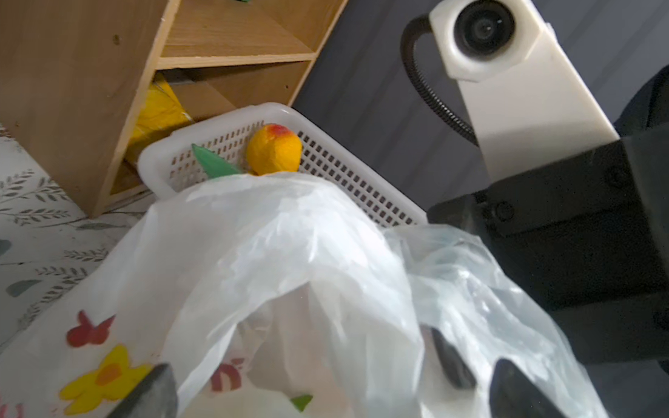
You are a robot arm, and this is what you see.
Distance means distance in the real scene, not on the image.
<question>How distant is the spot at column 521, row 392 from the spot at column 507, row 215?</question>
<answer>8.6 centimeters</answer>
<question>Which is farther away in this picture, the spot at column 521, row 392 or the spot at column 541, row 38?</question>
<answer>the spot at column 541, row 38</answer>
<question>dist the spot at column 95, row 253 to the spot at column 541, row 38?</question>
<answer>39.2 centimeters</answer>
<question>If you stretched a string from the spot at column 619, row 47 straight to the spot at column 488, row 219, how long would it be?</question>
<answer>46.4 centimeters</answer>
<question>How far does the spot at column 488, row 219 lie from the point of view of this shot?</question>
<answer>16.7 centimeters</answer>
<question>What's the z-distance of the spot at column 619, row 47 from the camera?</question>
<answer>48.0 centimeters</answer>
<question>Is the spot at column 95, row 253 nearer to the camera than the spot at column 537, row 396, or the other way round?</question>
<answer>the spot at column 537, row 396</answer>
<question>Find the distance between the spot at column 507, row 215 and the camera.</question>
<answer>16.1 centimeters</answer>
